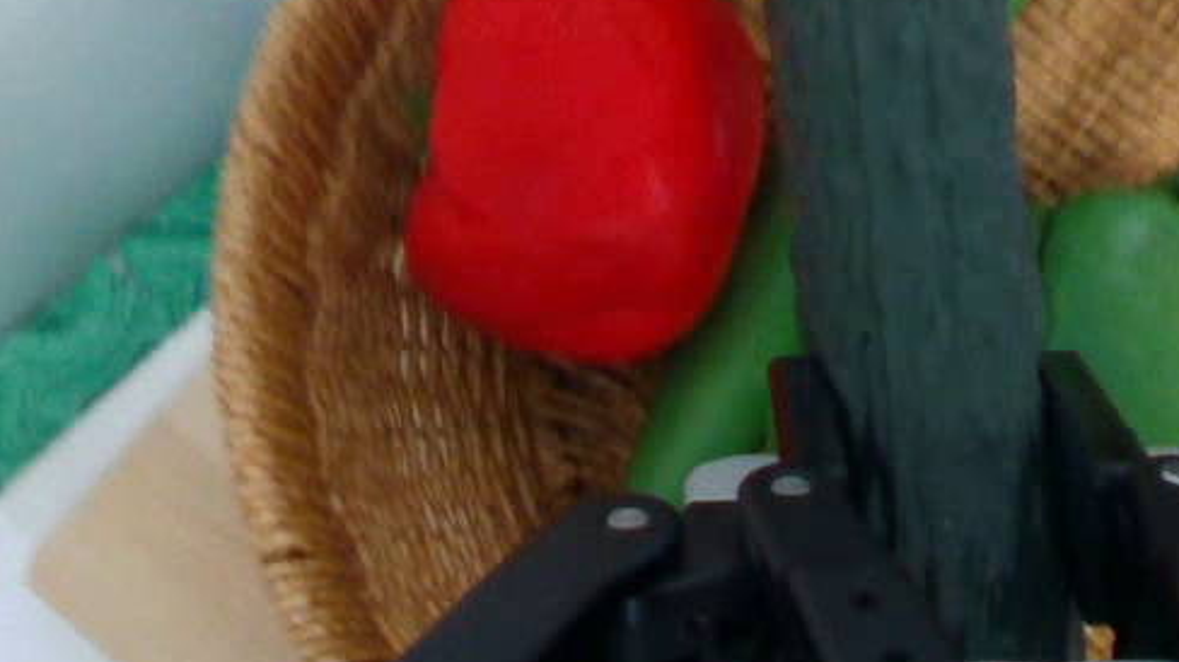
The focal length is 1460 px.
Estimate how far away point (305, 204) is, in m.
0.27
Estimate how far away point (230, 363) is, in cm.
25.1
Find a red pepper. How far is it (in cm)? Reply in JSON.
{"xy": [585, 138], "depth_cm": 26.3}
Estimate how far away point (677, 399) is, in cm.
29.8
